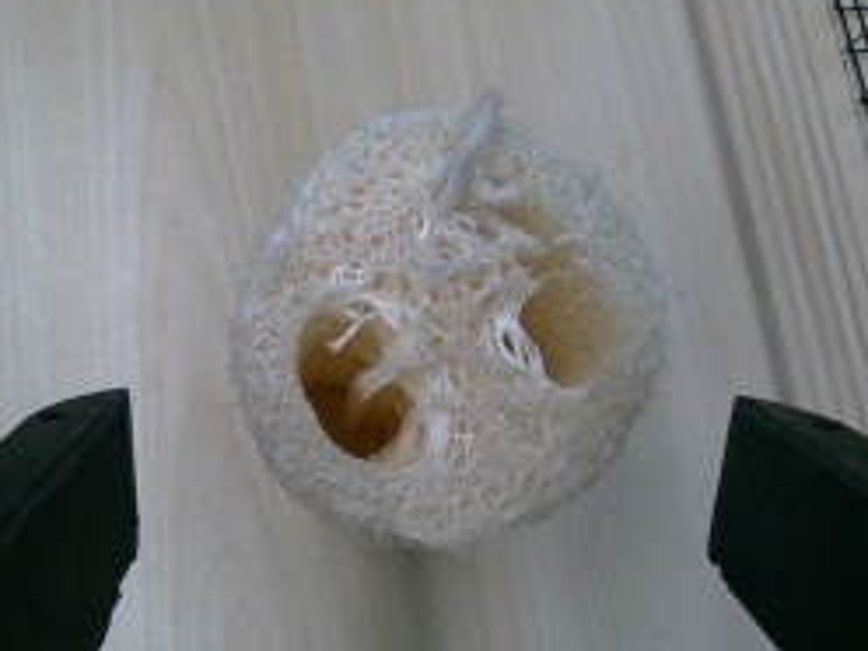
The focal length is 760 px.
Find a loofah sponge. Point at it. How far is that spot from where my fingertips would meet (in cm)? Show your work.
Where the fingertips would meet: pixel (409, 418), depth ≈ 11.2 cm
Loofah sponge: pixel (449, 320), depth ≈ 10.7 cm
Forward = object depth − fingertip depth = 10.7 − 11.2 = -0.5 cm
Right of the fingertips ≈ 0.5 cm
Down from the fingertips ≈ -1.4 cm
Distance = √(forward² + right² + down²) = √((-0.5)² + 0.5² + (-1.4)²) = 1.6 cm
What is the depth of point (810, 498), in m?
0.080
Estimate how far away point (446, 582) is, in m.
0.178
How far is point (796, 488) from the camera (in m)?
0.083
